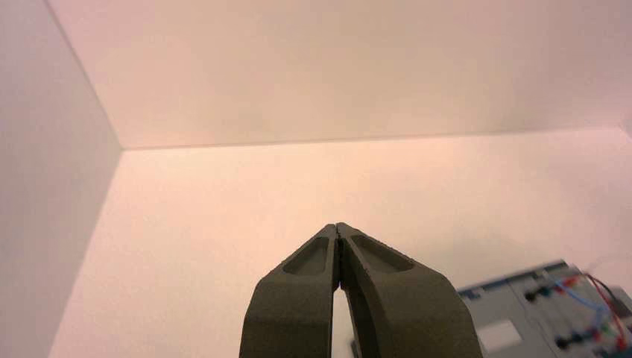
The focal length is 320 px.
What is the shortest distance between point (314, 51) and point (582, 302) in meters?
0.514

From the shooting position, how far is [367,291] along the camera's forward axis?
0.086 m

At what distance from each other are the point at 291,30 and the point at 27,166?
0.400 m

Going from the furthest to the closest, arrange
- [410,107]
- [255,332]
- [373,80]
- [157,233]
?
[410,107], [373,80], [157,233], [255,332]

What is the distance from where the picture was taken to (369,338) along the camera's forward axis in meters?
0.100

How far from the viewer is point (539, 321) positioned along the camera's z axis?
0.387m

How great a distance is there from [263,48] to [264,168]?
8.55 inches

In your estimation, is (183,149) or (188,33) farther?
(183,149)

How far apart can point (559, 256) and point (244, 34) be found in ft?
2.066

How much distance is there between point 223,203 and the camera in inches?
22.35

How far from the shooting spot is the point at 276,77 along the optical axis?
1.822 feet

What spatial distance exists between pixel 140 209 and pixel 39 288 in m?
0.177

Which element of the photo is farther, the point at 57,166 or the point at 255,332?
the point at 57,166

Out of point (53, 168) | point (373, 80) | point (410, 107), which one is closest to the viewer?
point (53, 168)

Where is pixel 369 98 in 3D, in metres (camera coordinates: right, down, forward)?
(0.103, -0.158, 0.613)

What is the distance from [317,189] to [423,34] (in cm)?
31.8

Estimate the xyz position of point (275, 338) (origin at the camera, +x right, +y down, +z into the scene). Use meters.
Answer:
(-0.009, 0.034, 0.070)

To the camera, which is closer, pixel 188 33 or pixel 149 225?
pixel 188 33

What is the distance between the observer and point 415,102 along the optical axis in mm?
632

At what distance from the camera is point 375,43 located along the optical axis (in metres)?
0.530

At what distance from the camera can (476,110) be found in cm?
66.7

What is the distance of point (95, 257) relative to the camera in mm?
494

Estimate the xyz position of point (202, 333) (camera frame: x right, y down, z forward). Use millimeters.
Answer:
(-154, 207, 437)
